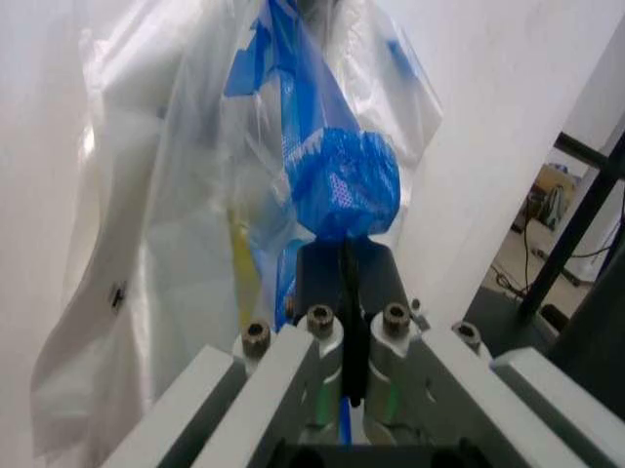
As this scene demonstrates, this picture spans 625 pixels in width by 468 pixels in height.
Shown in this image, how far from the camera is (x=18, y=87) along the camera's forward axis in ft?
0.711

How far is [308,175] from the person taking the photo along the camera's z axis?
0.356ft

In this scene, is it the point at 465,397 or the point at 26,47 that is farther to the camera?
the point at 26,47

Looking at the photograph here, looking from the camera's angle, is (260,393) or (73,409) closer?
(260,393)

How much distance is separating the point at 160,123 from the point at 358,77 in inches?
6.77

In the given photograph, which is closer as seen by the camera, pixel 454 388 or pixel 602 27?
pixel 454 388

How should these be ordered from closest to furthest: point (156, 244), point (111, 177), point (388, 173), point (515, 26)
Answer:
point (388, 173) → point (111, 177) → point (156, 244) → point (515, 26)

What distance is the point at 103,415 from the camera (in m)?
0.296

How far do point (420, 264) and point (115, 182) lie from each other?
43.2cm

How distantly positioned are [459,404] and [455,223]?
1.574 ft

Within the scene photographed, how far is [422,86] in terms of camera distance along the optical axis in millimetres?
306

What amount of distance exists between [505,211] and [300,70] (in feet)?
1.777

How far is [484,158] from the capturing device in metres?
0.467

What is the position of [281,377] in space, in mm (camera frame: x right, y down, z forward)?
(-6, 23, 70)

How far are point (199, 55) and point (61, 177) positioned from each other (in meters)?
0.145

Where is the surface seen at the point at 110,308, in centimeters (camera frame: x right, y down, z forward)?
(-18.0, 4.8, 28.4)

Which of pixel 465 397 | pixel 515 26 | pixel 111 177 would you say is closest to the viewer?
pixel 465 397

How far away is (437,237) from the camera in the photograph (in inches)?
19.52

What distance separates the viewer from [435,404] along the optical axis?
0.074 metres

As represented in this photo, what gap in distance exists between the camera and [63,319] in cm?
25.5

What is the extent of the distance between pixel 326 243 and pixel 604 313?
418 millimetres

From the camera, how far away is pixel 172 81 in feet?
0.624

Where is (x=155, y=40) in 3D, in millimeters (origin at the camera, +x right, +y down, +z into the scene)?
(-88, -84, 178)
